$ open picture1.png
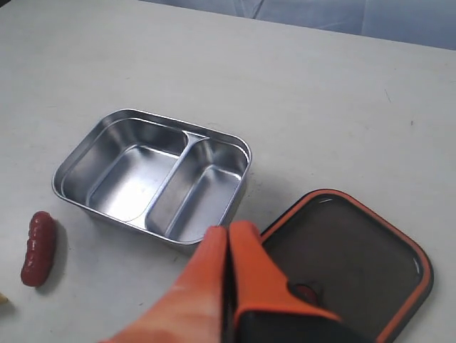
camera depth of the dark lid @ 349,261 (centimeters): 37
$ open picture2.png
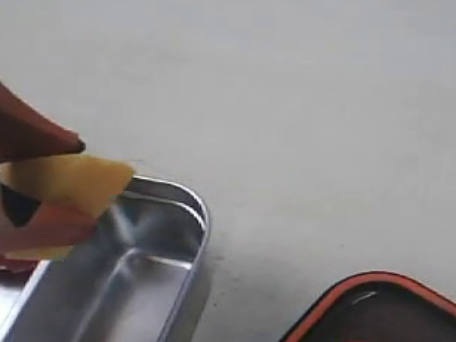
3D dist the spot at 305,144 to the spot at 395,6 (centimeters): 17
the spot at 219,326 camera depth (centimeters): 42
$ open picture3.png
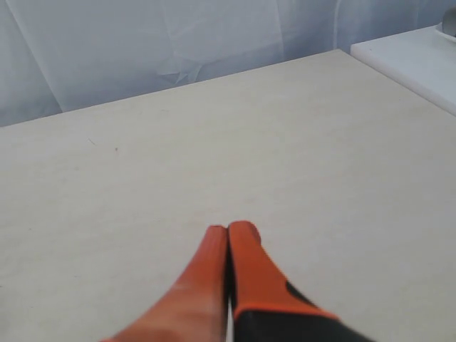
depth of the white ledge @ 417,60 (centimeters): 58
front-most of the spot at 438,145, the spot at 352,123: spot at 438,145
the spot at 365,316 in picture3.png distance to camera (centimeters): 26
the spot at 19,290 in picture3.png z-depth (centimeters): 33
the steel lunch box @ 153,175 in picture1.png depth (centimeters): 47
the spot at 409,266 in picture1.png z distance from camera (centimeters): 36
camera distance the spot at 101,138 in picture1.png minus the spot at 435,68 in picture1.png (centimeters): -8
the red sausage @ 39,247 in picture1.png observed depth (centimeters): 40
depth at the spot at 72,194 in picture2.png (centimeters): 33
